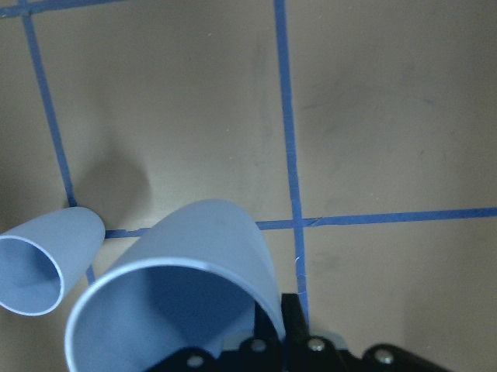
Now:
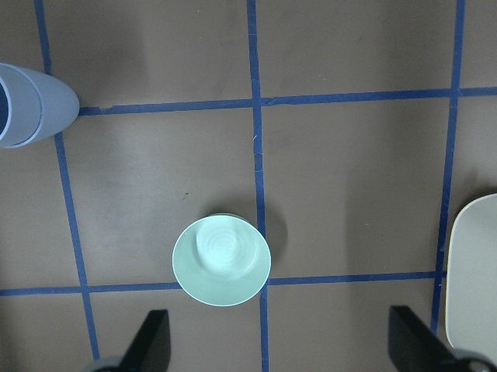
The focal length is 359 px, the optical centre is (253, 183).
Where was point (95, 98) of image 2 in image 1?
[121, 219]
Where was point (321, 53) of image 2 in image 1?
[374, 169]
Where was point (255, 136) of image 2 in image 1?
[296, 258]
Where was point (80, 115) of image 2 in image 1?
[106, 238]
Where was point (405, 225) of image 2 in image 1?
[475, 350]
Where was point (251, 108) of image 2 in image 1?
[291, 230]
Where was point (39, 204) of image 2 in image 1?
hidden
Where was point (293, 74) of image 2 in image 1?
[340, 193]
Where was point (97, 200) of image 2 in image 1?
hidden
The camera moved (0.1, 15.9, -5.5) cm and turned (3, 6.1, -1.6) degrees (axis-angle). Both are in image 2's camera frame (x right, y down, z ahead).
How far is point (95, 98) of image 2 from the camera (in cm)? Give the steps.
Match in image 1: (121, 219)
Lens distortion: small
With the camera's turn undone = (121, 219) rotated by (-3, -6.1, 1.6) degrees = (73, 236)
Parallax in y = 236 - 98 = 138 px
Pixels from centre = 236 - 183 = 53 px
Depth = (focal length * move down - pixels from centre * move ahead) / parallax = (359 * 15.9 - 53 * (-5.5)) / 138 = (5708.1 - (-291.5)) / 138 = 5999.6 / 138 = 43.5 cm
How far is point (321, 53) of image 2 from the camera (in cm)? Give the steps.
Match in image 1: (374, 169)
Lens distortion: small
With the camera's turn undone = (374, 169) rotated by (-3, -6.1, 1.6) degrees = (333, 191)
Parallax in y = 191 - 53 = 138 px
Pixels from centre = 191 - 183 = 8 px
Depth = (focal length * move down - pixels from centre * move ahead) / parallax = (359 * 15.9 - 8 * (-5.5)) / 138 = (5708.1 - (-44)) / 138 = 5752.1 / 138 = 41.7 cm
